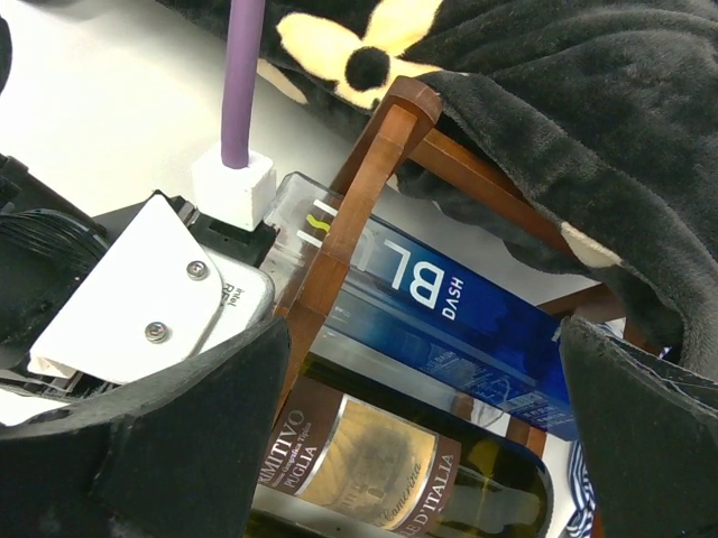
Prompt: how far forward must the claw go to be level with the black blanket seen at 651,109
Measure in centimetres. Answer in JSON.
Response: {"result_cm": 13.4}

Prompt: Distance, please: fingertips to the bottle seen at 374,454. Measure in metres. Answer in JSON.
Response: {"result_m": 0.146}

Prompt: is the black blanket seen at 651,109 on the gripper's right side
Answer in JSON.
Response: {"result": true}

